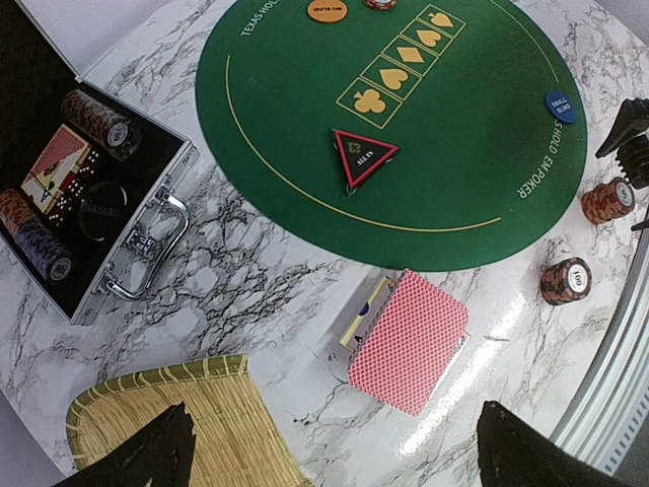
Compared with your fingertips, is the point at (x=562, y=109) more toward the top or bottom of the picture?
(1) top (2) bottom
1
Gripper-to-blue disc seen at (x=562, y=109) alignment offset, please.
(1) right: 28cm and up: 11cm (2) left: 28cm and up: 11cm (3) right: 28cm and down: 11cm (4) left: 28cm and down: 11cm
1
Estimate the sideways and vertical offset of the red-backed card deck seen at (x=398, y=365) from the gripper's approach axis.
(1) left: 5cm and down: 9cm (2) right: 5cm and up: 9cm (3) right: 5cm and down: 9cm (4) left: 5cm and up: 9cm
3
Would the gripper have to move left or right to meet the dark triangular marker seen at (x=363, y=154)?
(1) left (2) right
2
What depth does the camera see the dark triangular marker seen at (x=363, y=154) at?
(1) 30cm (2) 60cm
1
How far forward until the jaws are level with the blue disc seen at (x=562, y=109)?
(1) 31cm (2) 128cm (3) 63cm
1
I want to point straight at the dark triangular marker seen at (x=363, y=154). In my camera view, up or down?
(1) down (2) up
2
